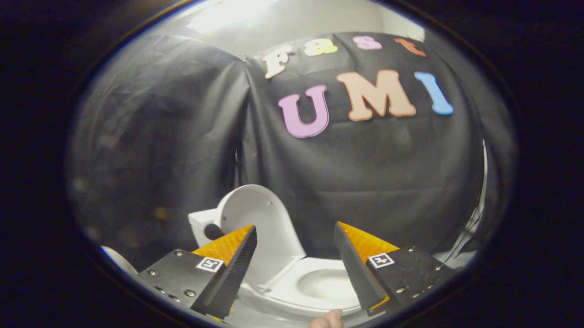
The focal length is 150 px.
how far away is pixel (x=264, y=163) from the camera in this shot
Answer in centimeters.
About 89.7 centimeters.
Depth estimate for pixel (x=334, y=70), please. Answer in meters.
About 0.681 meters.
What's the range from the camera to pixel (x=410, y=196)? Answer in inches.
About 21.7 inches.
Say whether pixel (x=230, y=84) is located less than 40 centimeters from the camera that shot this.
No.
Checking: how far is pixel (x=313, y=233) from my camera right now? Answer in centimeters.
About 79.0 centimeters.
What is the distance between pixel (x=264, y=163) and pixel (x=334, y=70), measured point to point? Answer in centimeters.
About 79.0 centimeters.
